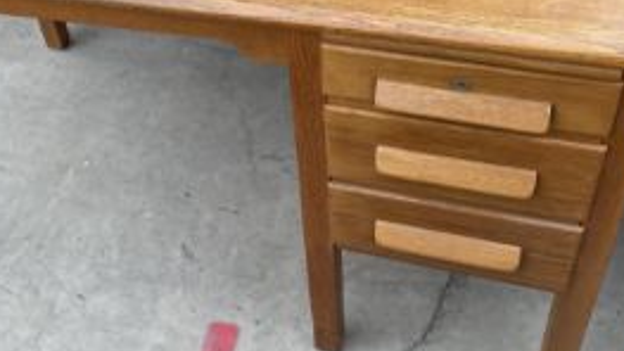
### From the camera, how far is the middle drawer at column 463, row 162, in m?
about 1.622 m

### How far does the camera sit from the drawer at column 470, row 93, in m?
about 1.528 m

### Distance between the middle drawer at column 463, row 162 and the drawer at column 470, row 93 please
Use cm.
about 13.5 cm

